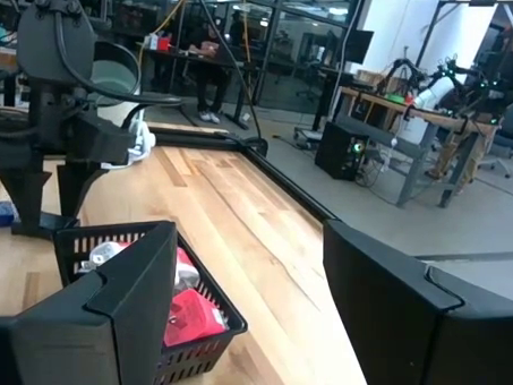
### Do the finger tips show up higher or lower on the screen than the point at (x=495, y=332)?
Higher

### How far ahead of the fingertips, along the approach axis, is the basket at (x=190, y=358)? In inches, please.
3.8

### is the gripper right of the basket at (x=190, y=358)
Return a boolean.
True

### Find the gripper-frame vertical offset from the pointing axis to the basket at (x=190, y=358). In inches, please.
down: 5.8

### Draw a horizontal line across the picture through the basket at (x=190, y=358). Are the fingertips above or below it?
Above

